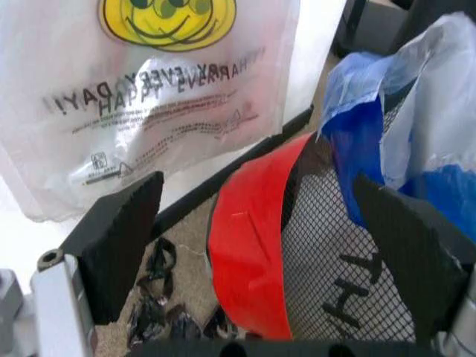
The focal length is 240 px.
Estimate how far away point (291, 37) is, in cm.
33.9
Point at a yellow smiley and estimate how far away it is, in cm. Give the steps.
Location: (166, 25)
Edges: (103, 26), (232, 26)
Apparent size = 232 - 103 = 129 px
Actual size ≈ 13.1 cm
Distance = focal length * actual size / apparent size = 240 * 13.1 / 129 = 24.4 cm
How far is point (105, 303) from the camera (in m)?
0.079
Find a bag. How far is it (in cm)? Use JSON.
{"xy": [124, 89], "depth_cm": 25.8}
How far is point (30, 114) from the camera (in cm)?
21.2
